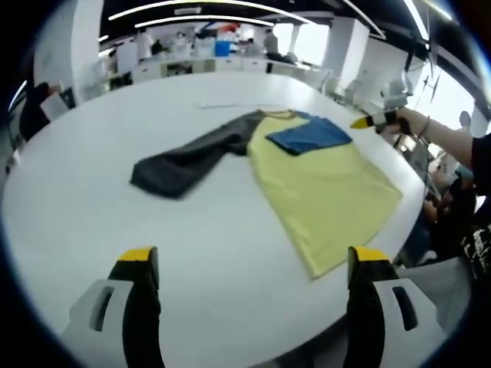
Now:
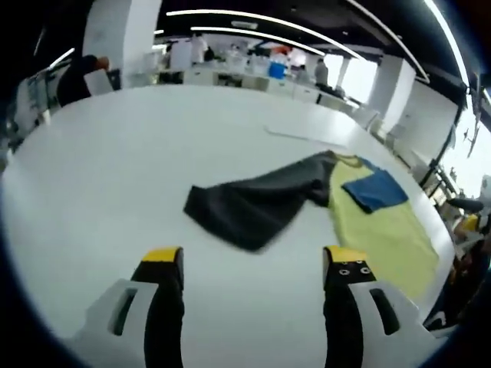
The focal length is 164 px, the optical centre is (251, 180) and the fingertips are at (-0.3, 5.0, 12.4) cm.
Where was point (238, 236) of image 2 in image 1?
[166, 189]
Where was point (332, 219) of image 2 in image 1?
[251, 165]
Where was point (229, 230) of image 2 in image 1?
[160, 189]
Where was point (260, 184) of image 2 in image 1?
[185, 149]
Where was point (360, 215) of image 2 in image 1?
[284, 157]
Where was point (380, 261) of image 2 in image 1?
[310, 197]
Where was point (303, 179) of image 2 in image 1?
[220, 137]
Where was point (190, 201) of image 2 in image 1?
[134, 174]
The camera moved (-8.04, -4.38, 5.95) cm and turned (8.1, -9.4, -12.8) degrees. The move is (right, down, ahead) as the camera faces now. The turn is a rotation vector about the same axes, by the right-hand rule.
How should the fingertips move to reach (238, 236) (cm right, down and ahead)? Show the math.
Match in image 1: (166, 189)
Lens distortion: too large to triangulate
Depth by eye ≈ 18.0 cm
Right of the camera ≈ -1.5 cm
Down from the camera ≈ 6.5 cm
Offset = (right, down, depth) - fingertips = (-1.5, 6.5, 18.0) - (-0.3, 5.0, 12.4) = (-1.2, 1.5, 5.6) cm
If I closed now, would that point be between the fingertips? no
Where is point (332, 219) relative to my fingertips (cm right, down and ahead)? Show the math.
Match in image 1: (251, 165)
Lens distortion: too large to triangulate
Depth by eye ≈ 23.4 cm
Right of the camera ≈ 13.0 cm
Down from the camera ≈ 6.3 cm
Offset = (right, down, depth) - fingertips = (13.0, 6.3, 23.4) - (-0.3, 5.0, 12.4) = (13.3, 1.3, 11.0) cm
If I closed now, would that point be between the fingertips? no
